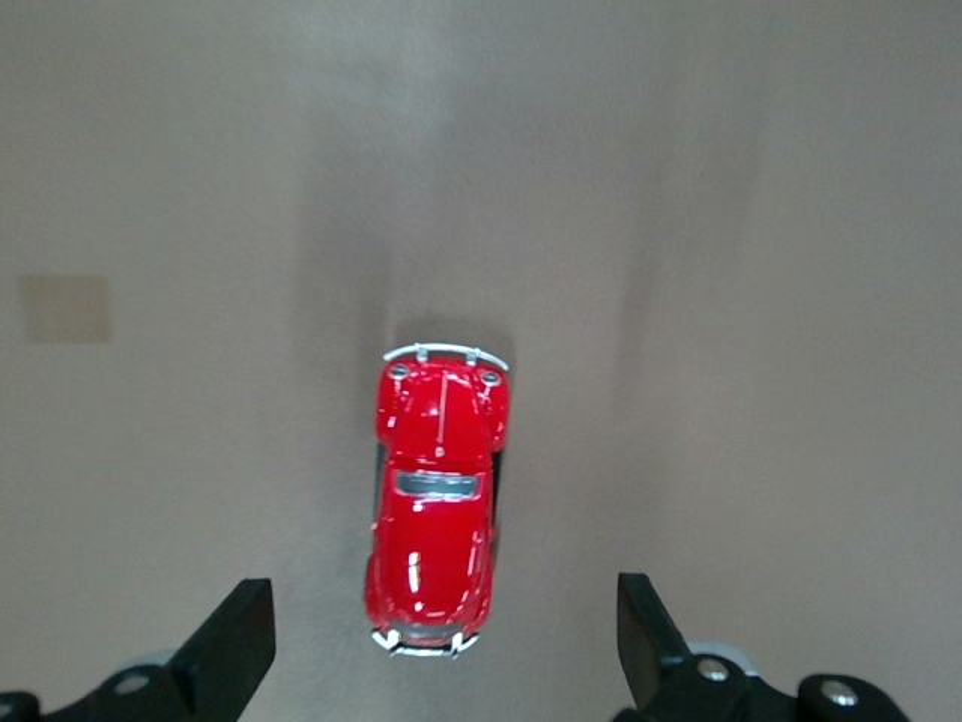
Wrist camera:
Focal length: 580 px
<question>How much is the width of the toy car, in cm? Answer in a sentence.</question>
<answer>For the toy car, the width is 3.8 cm.</answer>
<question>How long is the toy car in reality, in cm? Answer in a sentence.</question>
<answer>The longest side of the toy car is approximately 11.0 cm.</answer>
